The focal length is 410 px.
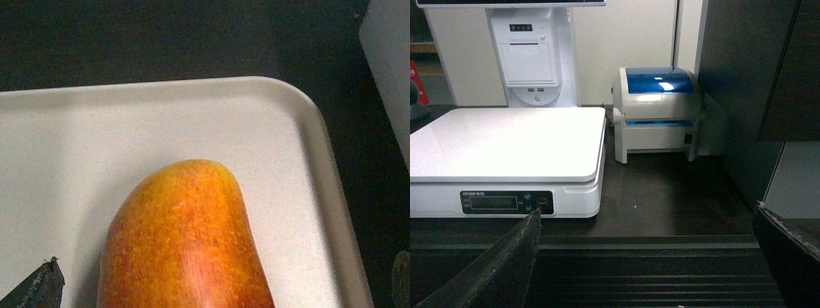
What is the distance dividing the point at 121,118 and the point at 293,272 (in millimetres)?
115

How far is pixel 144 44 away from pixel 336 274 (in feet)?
0.554

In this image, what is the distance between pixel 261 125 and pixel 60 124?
0.344ft

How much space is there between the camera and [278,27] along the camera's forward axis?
0.851 ft

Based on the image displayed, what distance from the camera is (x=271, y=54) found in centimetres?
24.6

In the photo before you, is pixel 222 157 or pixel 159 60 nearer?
pixel 222 157

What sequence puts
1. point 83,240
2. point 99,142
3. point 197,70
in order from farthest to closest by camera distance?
point 197,70 > point 99,142 > point 83,240

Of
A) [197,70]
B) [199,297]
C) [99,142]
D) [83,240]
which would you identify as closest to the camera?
[199,297]

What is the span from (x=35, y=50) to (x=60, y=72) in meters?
0.026

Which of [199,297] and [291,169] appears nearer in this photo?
[199,297]

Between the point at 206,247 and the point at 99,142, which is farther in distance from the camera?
the point at 99,142

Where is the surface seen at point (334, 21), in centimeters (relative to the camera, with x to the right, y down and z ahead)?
(8.0, -8.2, 26.3)

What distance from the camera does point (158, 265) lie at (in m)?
0.116

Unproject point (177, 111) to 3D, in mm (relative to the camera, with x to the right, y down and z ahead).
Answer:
(-15, -22, 216)

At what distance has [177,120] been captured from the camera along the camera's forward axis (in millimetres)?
213

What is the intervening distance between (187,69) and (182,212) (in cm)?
12.9

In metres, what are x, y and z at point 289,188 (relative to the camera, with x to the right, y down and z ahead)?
(0.040, 0.016, 0.193)

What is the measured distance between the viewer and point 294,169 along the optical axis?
0.198 metres

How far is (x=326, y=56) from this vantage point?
24.6 centimetres

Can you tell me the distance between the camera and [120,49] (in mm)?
247

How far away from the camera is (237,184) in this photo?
0.162 meters

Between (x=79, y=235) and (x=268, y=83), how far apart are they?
12.2cm

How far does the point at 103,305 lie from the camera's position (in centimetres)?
12.1
